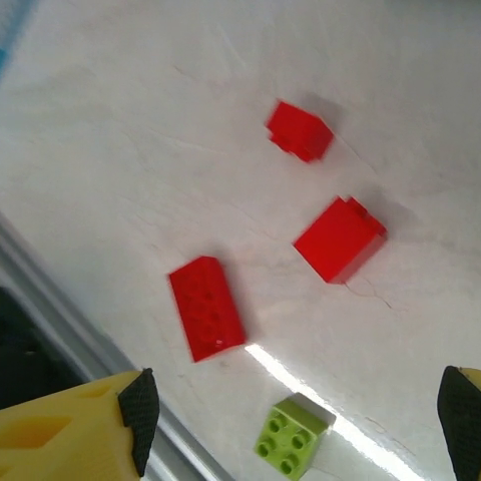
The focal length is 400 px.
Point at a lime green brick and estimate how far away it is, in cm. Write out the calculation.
Position in the image: (294, 433)
Endpoints: (264, 423), (314, 454)
Apparent span = sqrt((314 - 264)**2 + (454 - 423)**2) = 59 px
True span ~ 3.2 cm
Depth = focal length * true span / apparent span = 400 * 3.2 / 59 = 21.7 cm
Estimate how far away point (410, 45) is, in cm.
24.3
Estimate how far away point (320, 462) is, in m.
0.235
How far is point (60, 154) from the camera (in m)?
0.370
